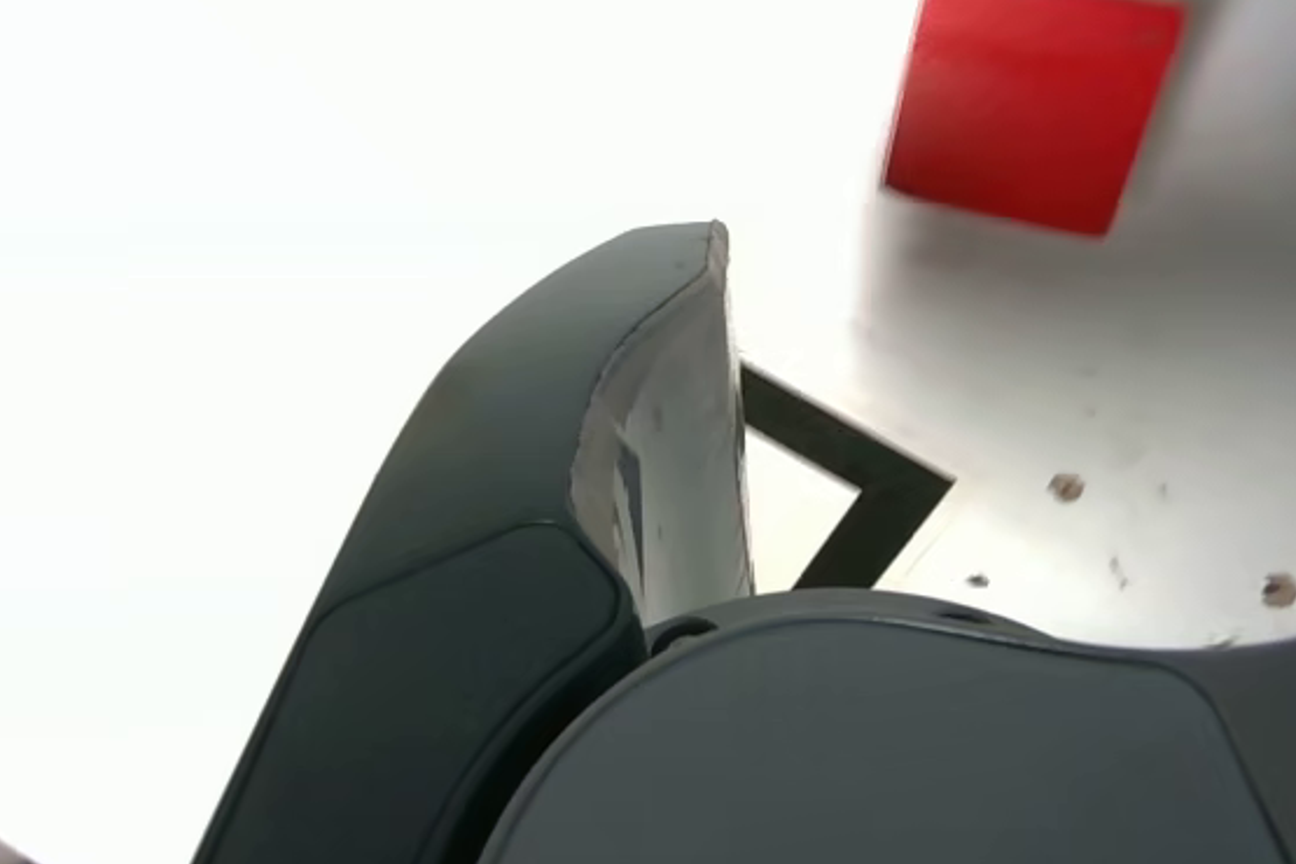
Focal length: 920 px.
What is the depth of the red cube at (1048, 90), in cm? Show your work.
True size: about 4.1 cm
Opposite edges: (906, 58), (1151, 114)
Size in pixels = sqrt((1151 - 906)^2 + (114 - 58)^2) = 251 px
Distance = focal length * true size / size in pixels = 920 * 4.1 / 251 = 15.0 cm
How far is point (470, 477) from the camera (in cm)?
8.0
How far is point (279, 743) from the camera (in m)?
0.062
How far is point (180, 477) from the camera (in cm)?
33.3
